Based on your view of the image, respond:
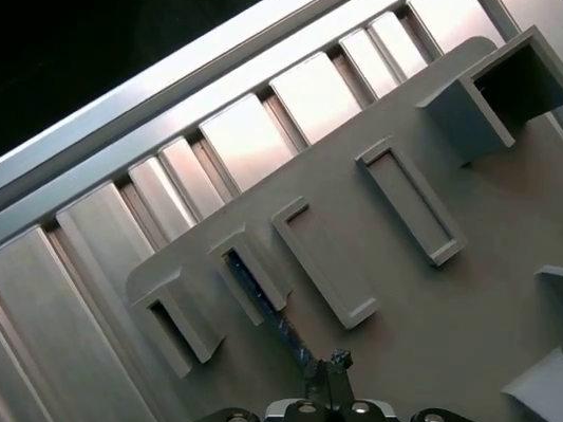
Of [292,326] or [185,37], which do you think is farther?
[185,37]

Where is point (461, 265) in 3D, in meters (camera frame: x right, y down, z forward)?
(0.083, 0.025, 0.190)

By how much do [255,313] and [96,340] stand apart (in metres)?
0.08

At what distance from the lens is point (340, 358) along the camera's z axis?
16.2 centimetres

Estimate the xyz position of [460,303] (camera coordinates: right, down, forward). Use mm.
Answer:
(82, 42, 189)

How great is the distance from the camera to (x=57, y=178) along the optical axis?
199 mm

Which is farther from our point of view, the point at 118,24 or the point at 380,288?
the point at 118,24

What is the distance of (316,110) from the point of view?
0.20 metres

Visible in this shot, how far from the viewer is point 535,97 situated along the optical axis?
171 millimetres

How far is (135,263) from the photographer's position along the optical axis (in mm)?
197

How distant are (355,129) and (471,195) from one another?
6.2cm

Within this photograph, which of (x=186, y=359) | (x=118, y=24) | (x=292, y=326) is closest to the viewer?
(x=186, y=359)

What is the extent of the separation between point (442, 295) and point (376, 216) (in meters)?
0.05

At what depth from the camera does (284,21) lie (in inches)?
7.89

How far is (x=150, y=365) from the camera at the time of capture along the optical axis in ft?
0.64

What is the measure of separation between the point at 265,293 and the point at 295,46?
117 millimetres

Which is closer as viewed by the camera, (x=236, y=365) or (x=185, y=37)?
(x=236, y=365)

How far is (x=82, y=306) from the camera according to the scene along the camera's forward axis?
19.6 cm

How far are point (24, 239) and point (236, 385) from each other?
4.68 inches

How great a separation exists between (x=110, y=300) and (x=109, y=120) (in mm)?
84

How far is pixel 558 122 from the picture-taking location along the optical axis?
19.8cm

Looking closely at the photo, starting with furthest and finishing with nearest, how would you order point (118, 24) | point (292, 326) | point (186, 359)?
1. point (118, 24)
2. point (292, 326)
3. point (186, 359)

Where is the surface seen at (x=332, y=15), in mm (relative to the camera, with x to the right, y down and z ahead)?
(25, -95, 201)
